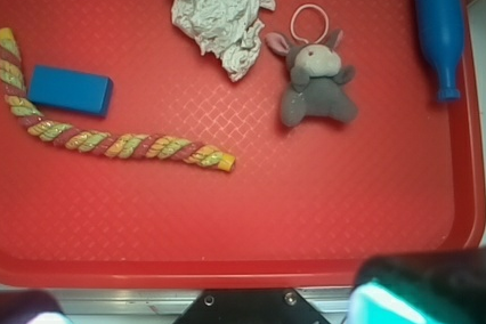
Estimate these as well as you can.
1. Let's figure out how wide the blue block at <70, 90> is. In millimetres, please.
30 millimetres
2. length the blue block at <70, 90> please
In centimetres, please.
6.4 centimetres
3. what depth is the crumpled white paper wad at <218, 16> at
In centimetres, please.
27.2 centimetres
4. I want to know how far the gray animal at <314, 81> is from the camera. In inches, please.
10.5 inches
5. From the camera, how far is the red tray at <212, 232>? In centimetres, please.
28.4 centimetres
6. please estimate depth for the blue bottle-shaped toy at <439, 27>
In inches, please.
10.8 inches
